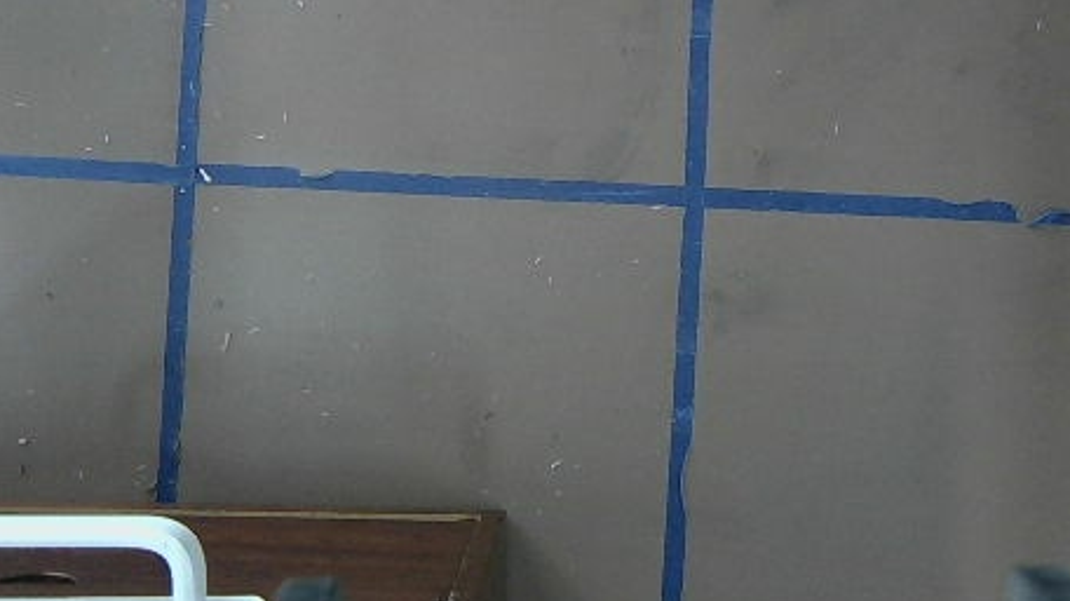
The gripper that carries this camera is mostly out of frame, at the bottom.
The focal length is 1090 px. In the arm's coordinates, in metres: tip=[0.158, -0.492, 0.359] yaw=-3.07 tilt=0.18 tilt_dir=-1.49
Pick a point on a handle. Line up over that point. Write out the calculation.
Handle: at (19, 531)
Where the gripper would land: (621, 381)
Gap right in the image ≈ -0.231 m
Gap up in the image ≈ -0.044 m
Image right, in the arm's axes = (cos(yaw), sin(yaw)) = (cos(-3.07), sin(-3.07)) = (-0.997, -0.072)
Image up, in the arm's axes = (-sin(yaw), cos(yaw)) = (0.072, -0.997)
Move = gap right × image right + gap up × image up = -0.231 × (-0.997, -0.072) + (-0.044) × (0.072, -0.997) = (0.227, 0.060) m
Target = tip + move = (0.158, -0.492) + (0.227, 0.060) = (0.385, -0.432) m
Length of the move = √(0.227² + 0.060²) = 0.235 m
Lined up before the move (within 0.02 m)? 0.235 ≥ 0.02, so no
